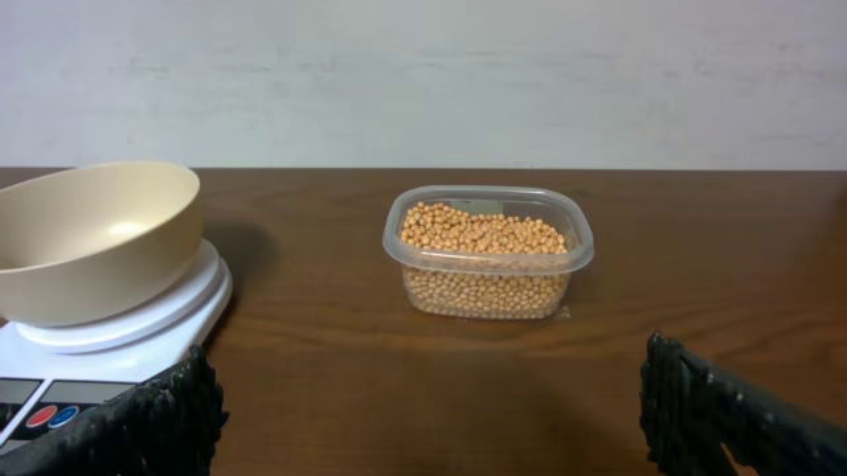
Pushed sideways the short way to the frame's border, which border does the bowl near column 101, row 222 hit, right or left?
left

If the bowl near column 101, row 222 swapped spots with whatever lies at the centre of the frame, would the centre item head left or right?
left

